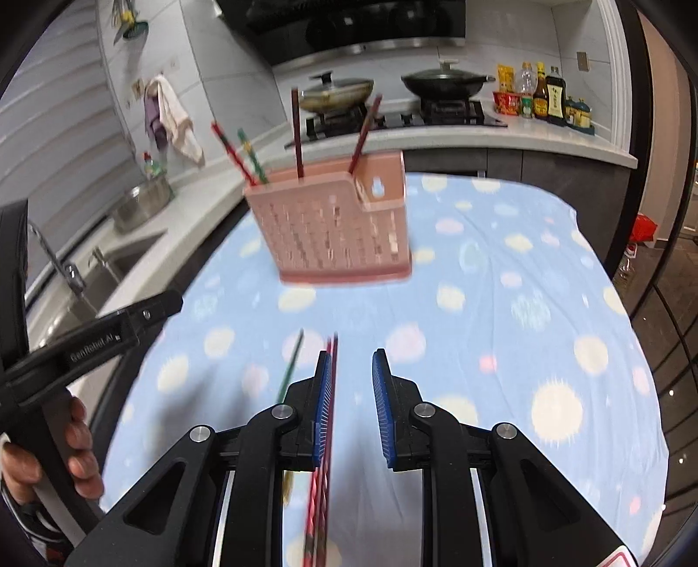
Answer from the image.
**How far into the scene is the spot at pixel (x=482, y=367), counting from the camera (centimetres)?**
23.1

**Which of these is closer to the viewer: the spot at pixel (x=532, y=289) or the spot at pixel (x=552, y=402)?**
spot at pixel (x=552, y=402)

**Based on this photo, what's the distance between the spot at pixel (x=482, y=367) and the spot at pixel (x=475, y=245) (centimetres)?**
19.5

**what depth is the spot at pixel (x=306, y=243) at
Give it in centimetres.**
31.8

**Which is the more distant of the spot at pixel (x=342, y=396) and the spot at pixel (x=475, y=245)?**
spot at pixel (x=475, y=245)

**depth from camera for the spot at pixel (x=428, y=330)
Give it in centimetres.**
27.5

